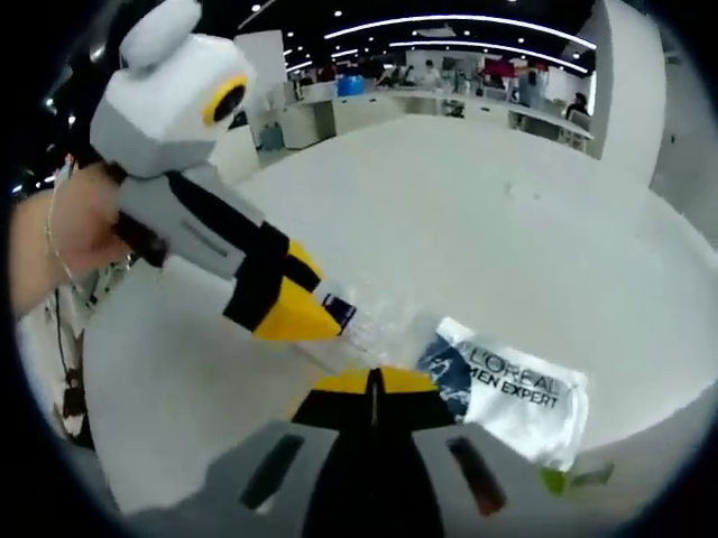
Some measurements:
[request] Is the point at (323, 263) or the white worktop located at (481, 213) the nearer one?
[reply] The point at (323, 263) is nearer the lens.
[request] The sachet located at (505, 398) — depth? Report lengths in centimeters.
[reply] Around 9.9cm.
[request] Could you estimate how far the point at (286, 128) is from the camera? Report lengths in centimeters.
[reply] 300.6cm from the camera.
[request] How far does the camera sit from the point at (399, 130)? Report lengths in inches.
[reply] I'd say 21.3in.
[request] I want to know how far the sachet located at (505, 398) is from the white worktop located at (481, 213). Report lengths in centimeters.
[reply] Around 18.8cm, point to point.
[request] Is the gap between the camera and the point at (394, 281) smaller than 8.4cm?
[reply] No
